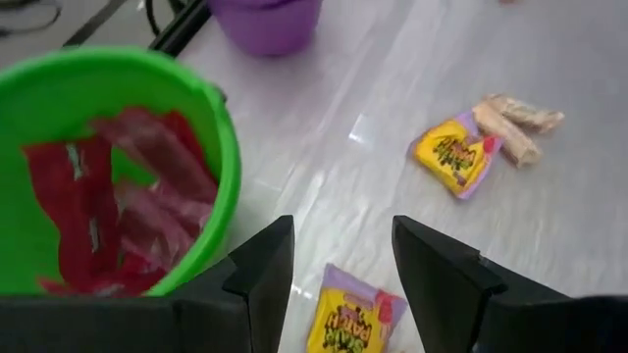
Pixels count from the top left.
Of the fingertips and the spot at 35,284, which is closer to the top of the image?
The fingertips
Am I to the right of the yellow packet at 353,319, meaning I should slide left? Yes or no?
No
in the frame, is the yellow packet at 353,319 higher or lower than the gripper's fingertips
Lower
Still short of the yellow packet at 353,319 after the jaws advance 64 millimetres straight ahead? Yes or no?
Yes
